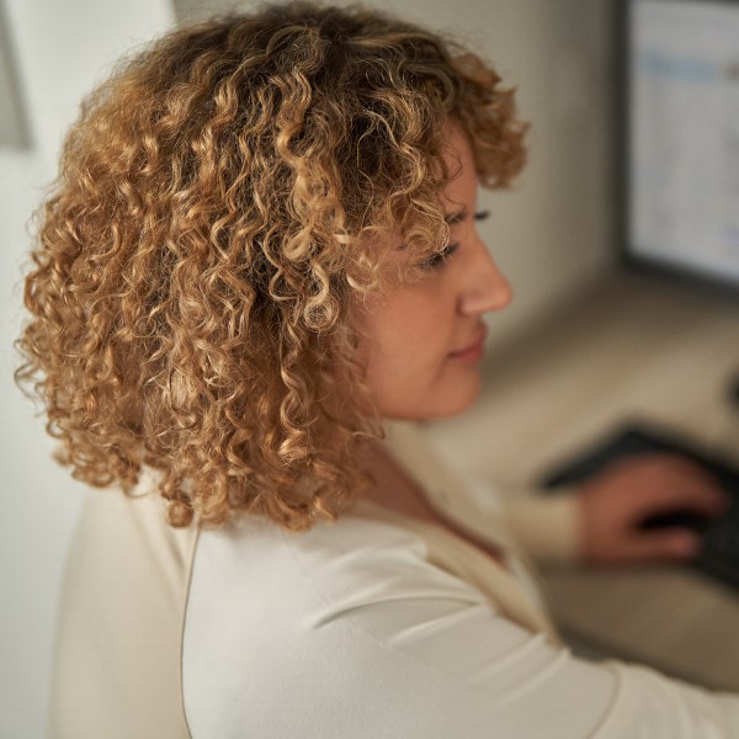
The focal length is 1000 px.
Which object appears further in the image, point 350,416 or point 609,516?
point 609,516

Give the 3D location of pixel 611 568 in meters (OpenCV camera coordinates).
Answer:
(0.25, 0.21, 1.03)

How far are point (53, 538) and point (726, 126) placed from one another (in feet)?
2.84

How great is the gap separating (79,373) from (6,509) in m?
0.38

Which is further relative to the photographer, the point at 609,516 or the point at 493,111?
the point at 609,516

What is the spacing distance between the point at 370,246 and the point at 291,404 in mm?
113

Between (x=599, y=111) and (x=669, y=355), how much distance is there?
36 cm

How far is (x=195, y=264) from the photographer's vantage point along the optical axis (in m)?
0.62

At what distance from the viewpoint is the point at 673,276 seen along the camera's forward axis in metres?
1.29

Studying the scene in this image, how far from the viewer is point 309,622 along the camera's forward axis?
2.10 feet

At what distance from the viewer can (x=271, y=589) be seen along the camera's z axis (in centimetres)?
66

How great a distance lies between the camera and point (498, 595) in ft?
2.66

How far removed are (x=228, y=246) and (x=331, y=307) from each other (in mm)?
74

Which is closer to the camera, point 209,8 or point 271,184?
point 271,184

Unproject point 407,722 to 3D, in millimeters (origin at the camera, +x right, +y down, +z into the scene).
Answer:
(23, 220, 622)

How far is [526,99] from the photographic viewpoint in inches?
49.4

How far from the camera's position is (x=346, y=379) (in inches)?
27.0

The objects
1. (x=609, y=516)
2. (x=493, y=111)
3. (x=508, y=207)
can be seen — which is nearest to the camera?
(x=493, y=111)

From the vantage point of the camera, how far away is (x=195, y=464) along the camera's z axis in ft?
2.18

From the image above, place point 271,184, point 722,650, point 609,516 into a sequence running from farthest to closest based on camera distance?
point 609,516, point 722,650, point 271,184

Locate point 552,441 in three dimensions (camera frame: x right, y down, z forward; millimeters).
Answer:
(221, 87, 1208)

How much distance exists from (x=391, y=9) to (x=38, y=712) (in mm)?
768

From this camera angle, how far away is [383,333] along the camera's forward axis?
2.24ft
